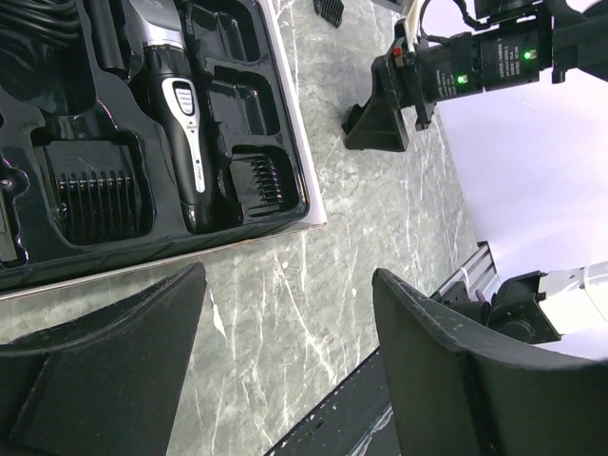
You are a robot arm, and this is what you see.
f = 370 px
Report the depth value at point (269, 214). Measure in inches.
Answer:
11in
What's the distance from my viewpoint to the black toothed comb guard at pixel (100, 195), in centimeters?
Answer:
20cm
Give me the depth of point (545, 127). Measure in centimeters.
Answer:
65cm
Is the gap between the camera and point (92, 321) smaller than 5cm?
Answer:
no
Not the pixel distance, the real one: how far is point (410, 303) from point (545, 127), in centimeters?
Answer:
71cm
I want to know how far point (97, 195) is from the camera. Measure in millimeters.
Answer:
200mm
